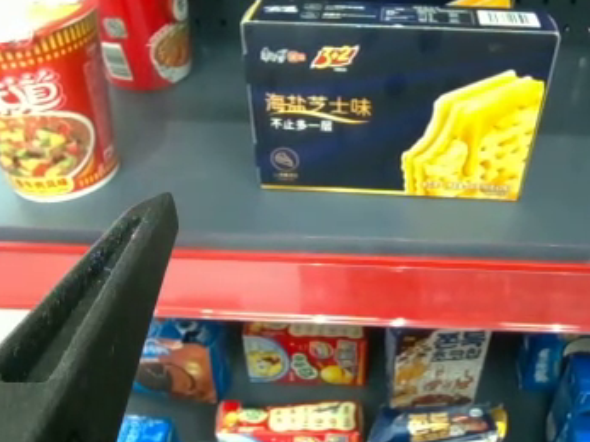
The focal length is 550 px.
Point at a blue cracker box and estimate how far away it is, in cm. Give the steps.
Pixel: (395, 89)
Opposite edges: (249, 93), (543, 106)
Size in the image = √((543 - 249)² + (106 - 93)²) = 294 px
True size ≈ 14.6 cm
Depth = focal length · true size / size in the image = 550 · 14.6 / 294 = 27.3 cm
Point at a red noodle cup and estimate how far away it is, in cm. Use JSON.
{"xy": [14, 38], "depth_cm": 24.6}
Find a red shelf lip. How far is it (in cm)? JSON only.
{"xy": [237, 284], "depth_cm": 28.1}
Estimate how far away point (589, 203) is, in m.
0.309
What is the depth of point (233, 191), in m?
0.312
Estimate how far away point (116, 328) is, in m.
0.093
